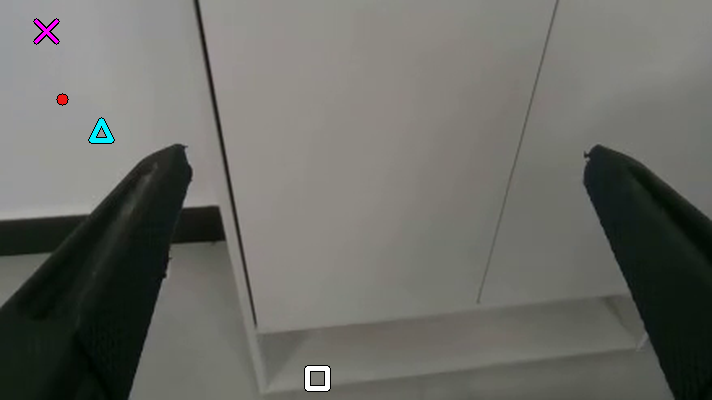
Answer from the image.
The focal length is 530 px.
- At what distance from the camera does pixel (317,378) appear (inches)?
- Roughly 22.2 inches
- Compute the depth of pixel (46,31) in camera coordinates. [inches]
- Roughly 19.7 inches
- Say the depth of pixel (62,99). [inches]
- Roughly 21.6 inches
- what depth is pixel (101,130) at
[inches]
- Roughly 22.7 inches
